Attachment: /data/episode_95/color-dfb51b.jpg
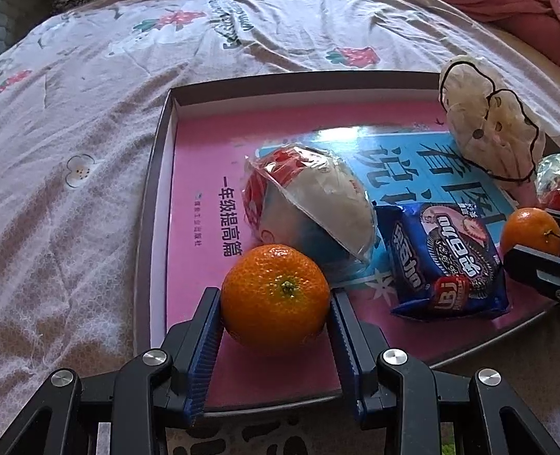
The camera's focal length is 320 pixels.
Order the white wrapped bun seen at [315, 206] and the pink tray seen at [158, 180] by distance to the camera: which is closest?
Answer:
The white wrapped bun is the nearer one.
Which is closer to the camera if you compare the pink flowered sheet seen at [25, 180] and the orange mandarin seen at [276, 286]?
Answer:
Should be the orange mandarin.
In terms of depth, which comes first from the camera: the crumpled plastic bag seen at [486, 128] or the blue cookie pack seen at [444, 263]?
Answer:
The blue cookie pack is closest.
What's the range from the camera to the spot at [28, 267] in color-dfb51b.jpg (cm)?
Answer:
14.7 centimeters or so.
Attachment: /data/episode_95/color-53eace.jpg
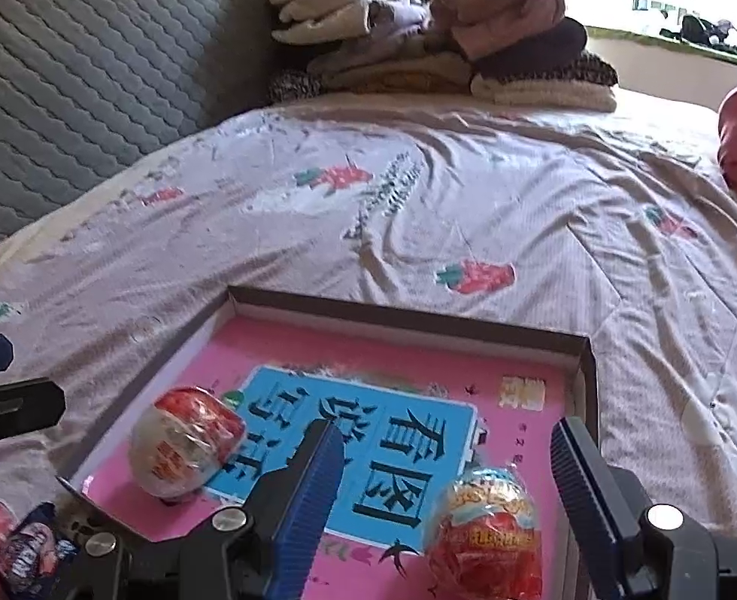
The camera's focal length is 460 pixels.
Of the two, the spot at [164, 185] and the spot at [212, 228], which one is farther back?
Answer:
It would be the spot at [164, 185].
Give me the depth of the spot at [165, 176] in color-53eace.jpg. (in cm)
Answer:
It's 71.5 centimeters away.
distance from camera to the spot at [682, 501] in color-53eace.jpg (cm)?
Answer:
Estimated at 20.4 centimeters.
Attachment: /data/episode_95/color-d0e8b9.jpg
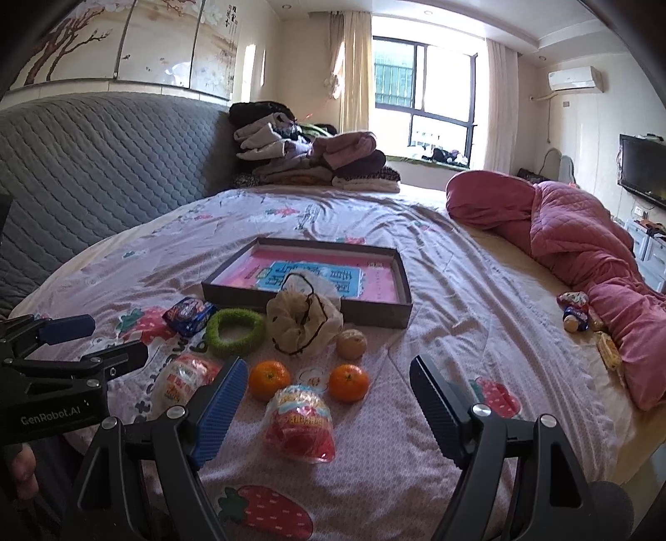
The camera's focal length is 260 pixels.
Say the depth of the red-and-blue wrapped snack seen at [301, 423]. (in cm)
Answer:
Close to 16.1 centimeters.
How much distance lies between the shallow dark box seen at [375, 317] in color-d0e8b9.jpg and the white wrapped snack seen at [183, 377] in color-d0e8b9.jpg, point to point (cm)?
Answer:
Best guess: 23.5 centimeters.
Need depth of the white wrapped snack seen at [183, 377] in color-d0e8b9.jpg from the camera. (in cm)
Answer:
About 17.9 centimeters from the camera.
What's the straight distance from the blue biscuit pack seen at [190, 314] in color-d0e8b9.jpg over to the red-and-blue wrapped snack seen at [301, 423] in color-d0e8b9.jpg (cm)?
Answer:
Approximately 21.2 centimeters.
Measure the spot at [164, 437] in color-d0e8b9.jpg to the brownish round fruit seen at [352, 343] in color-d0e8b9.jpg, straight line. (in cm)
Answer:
My estimate is 22.5 centimeters.
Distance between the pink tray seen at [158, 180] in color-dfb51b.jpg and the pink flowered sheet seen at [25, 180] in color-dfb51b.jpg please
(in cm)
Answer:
Best guess: 13.3 centimeters.
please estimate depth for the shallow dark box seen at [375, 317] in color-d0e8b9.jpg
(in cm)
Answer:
Roughly 32.6 centimeters.
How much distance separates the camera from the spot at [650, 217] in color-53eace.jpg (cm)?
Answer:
It's about 46.9 centimeters away.
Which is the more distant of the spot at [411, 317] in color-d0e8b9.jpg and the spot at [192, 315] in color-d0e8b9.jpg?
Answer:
It's the spot at [411, 317] in color-d0e8b9.jpg.
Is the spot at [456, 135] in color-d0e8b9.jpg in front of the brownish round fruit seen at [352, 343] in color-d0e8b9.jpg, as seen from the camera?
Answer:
no
